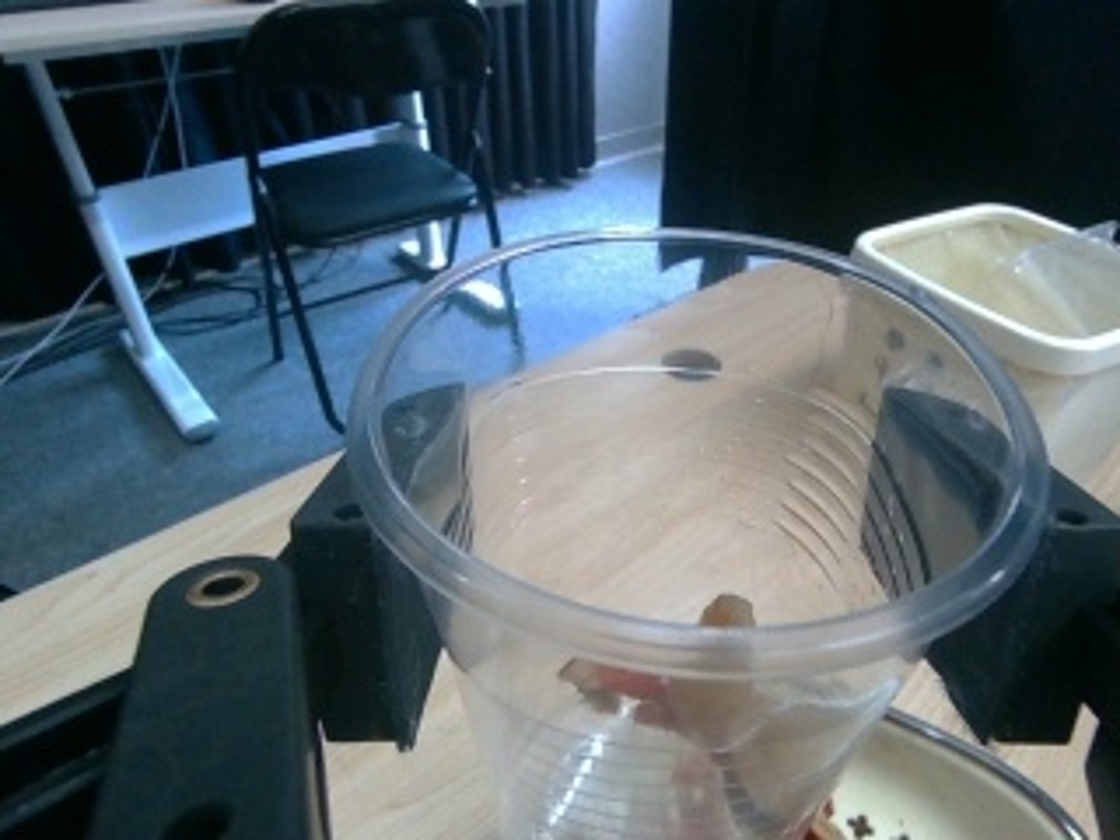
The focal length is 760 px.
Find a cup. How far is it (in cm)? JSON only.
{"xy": [764, 411], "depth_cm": 16.0}
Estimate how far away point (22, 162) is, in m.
1.694
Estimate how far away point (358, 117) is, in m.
2.060
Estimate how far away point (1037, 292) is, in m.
0.496
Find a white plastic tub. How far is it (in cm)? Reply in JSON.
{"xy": [1083, 369], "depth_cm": 38.1}
